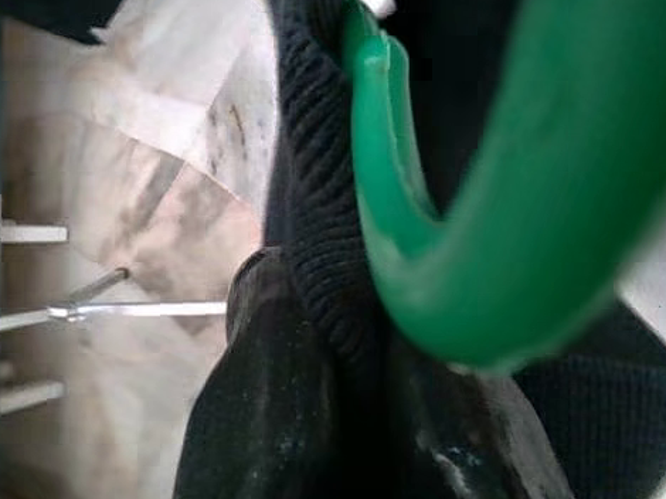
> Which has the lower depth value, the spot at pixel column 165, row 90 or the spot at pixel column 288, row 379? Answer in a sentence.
It looks like the spot at pixel column 288, row 379 is nearer.
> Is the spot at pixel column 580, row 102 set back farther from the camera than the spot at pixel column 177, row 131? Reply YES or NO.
NO.
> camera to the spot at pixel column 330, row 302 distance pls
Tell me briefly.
Around 6.9 cm.
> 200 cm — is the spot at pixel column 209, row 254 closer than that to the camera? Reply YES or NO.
YES.
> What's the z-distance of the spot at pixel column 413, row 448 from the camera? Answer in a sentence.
Its depth is about 6.7 cm.
